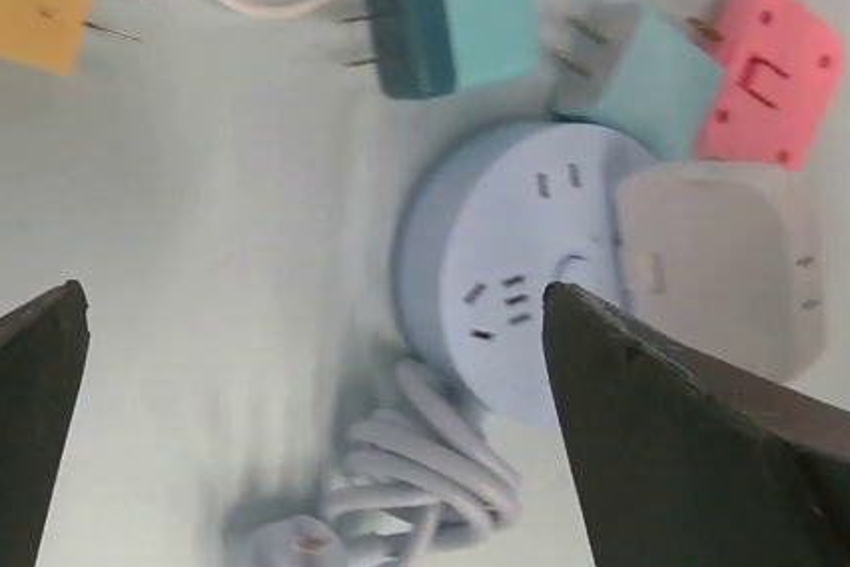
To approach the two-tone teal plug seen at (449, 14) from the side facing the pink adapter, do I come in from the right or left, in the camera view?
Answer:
right
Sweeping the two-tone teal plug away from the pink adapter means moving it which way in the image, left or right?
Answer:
left
